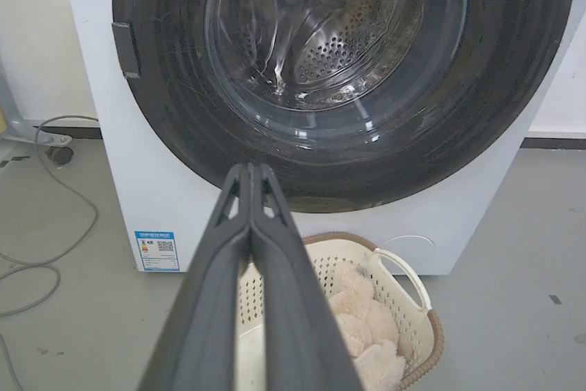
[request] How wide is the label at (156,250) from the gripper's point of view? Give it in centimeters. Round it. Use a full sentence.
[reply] To fit around the label at (156,250), the fingers should spread 7 centimeters.
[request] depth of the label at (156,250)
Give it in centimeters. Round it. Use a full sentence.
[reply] Relative to the camera, the label at (156,250) sits at a depth of 64 centimeters.
